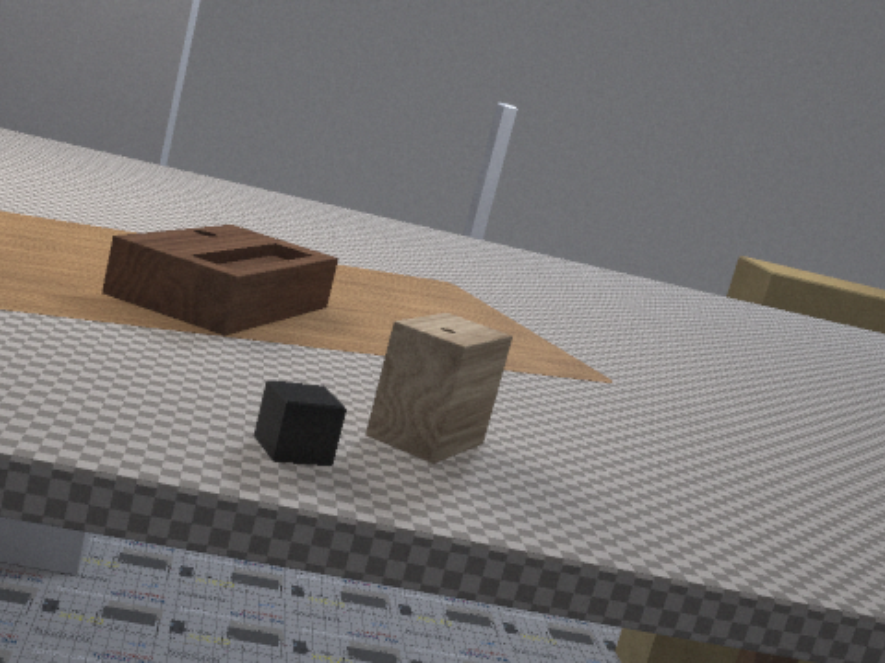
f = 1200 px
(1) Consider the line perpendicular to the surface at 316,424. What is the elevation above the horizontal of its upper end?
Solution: About 0°
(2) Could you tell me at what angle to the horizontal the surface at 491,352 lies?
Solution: About 89°
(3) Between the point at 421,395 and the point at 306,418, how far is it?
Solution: About 0.082 m
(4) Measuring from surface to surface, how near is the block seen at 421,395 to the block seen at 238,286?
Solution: About 0.155 m
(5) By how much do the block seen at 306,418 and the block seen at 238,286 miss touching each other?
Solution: About 0.186 m
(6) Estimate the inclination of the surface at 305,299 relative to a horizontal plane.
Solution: About 90°
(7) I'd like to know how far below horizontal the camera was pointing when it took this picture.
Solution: About 12°
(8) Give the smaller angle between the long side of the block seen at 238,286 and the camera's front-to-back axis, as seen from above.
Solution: About 16°
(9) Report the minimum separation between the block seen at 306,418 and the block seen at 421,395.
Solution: About 0.044 m
